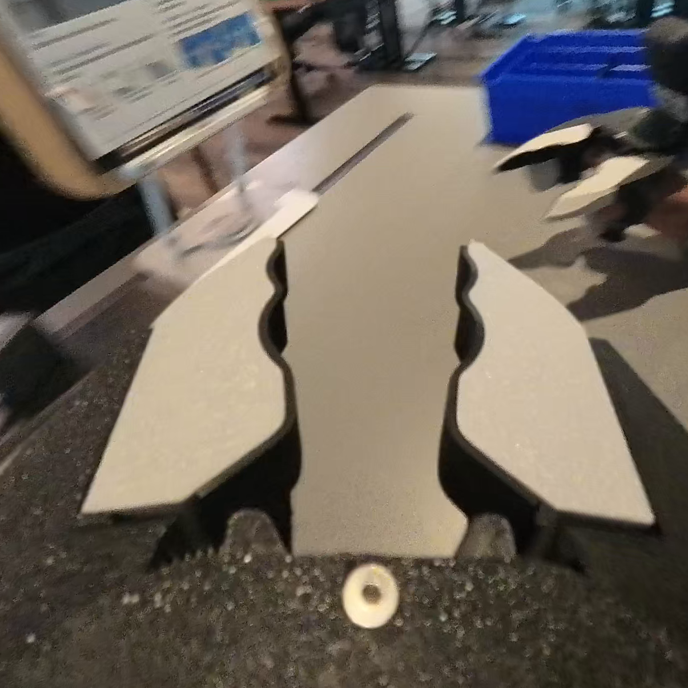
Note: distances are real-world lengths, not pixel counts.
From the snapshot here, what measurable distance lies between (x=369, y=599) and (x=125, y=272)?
648mm

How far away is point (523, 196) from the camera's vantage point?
0.560 metres

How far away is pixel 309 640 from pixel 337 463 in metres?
0.329

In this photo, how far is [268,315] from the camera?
3.81 inches

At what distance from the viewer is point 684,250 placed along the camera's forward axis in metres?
0.442

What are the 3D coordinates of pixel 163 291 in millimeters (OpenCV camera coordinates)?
(-218, -70, 575)

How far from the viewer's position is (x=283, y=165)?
2.469 ft

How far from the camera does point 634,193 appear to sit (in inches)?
14.32

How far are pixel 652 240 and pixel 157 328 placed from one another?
531mm

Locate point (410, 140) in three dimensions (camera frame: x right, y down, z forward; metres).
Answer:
(0.114, -0.351, 0.733)

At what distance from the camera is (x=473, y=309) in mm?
97

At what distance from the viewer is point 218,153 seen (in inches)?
107.67

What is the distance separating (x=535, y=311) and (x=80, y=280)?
126.8 cm

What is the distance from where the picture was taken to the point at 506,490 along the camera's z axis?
0.224 feet

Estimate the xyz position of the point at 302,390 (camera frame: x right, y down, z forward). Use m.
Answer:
(-0.036, 0.037, 0.429)

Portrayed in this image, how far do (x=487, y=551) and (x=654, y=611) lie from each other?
1.9cm

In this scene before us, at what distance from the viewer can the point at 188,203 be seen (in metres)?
2.343

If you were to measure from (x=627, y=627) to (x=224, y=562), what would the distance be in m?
0.044
